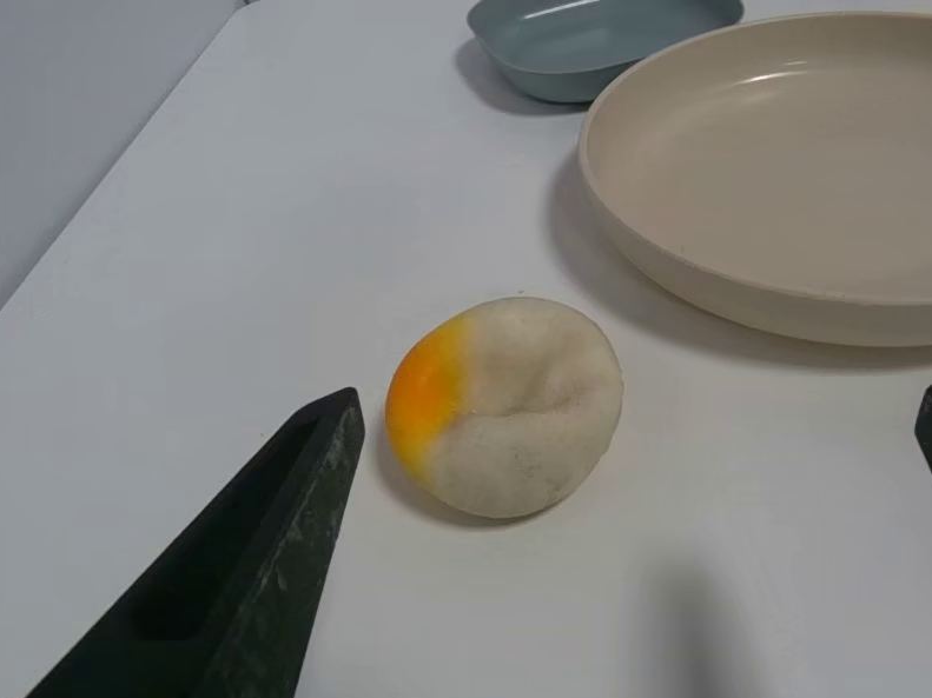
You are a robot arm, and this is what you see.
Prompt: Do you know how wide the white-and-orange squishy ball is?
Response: Close to 2.4 in.

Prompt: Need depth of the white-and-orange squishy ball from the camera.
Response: Looks like 8.6 in.

